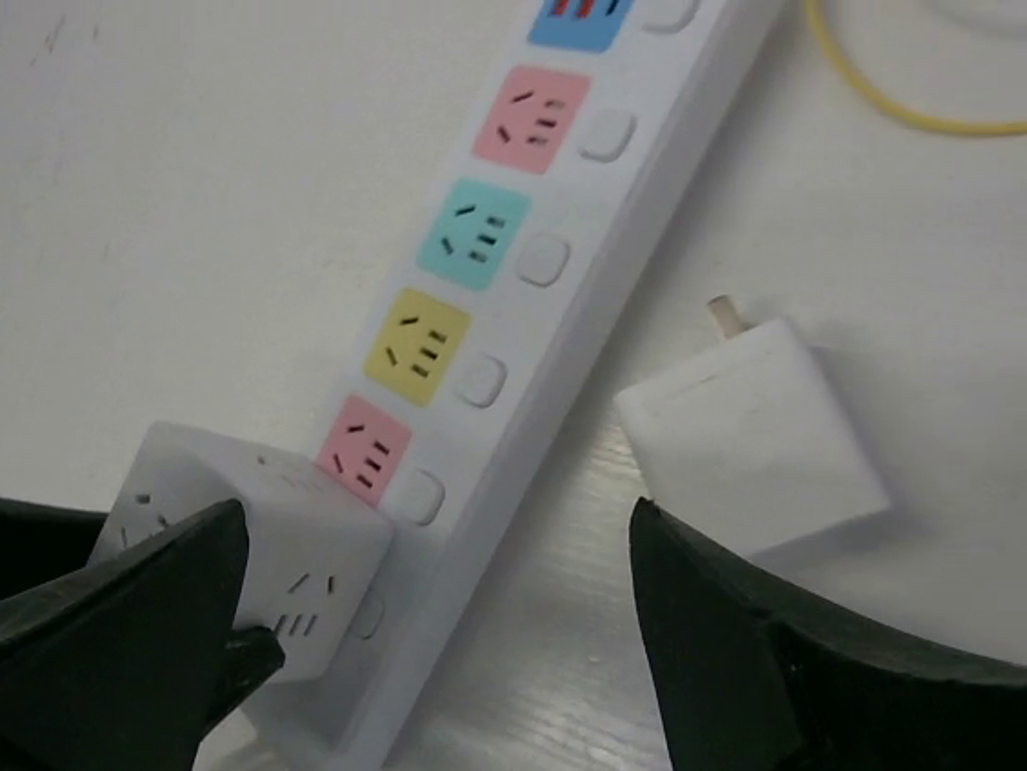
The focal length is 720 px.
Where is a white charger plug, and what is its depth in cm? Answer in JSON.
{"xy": [755, 437], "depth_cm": 18.5}
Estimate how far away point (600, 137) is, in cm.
21.9
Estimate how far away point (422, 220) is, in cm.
25.0
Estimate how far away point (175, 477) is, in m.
0.198
